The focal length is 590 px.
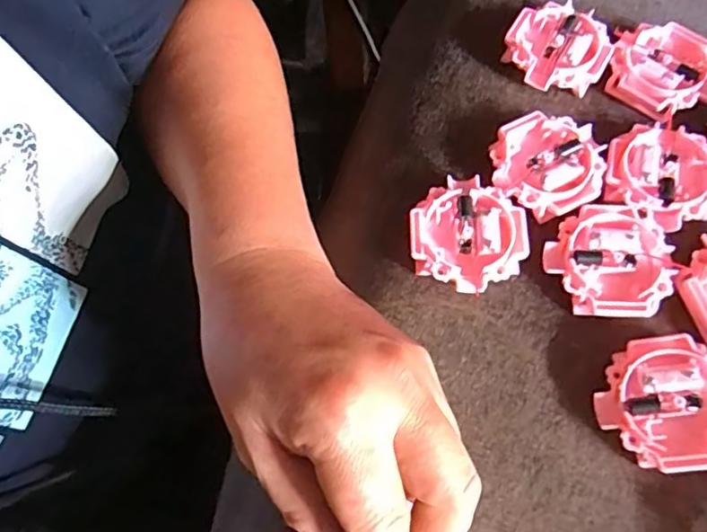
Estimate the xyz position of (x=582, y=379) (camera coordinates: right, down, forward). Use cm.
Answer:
(10.0, 5.0, 25.8)

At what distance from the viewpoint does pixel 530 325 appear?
268mm

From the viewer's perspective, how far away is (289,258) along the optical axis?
0.236 metres

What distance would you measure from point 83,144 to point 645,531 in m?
0.294

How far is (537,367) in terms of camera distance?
0.856ft

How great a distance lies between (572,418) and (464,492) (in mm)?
84

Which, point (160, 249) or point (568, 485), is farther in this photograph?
point (160, 249)

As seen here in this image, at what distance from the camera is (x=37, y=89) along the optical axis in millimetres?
241

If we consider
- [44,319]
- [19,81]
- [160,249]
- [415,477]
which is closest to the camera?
[415,477]

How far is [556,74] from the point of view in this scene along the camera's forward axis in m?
0.302

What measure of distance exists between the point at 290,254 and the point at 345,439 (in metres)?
0.083

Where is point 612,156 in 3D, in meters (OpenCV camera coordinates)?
(0.125, -0.053, 0.285)

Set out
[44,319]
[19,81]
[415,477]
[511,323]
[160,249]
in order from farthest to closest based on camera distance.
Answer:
[160,249], [44,319], [511,323], [19,81], [415,477]

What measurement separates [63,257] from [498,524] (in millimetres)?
242

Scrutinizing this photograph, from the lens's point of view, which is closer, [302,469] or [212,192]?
[302,469]

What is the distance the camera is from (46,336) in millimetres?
307

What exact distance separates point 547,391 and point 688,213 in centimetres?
10.7

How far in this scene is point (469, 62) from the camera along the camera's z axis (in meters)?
0.323

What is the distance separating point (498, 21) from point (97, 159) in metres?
0.229

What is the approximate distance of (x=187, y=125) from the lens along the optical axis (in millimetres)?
288

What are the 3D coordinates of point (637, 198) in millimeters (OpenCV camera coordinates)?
(133, -32, 276)

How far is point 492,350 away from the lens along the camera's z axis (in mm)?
264

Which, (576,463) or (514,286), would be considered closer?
(576,463)
